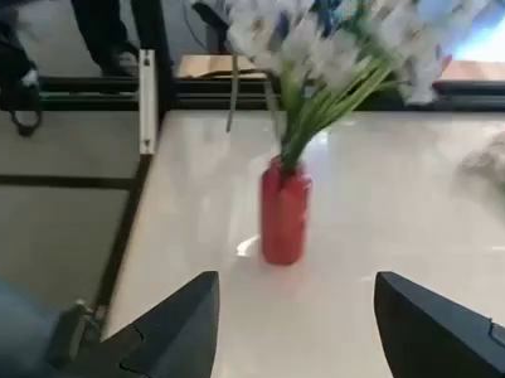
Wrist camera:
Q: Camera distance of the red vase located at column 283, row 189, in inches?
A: 15.7 inches
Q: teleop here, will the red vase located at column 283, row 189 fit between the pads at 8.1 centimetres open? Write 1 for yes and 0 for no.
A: 1
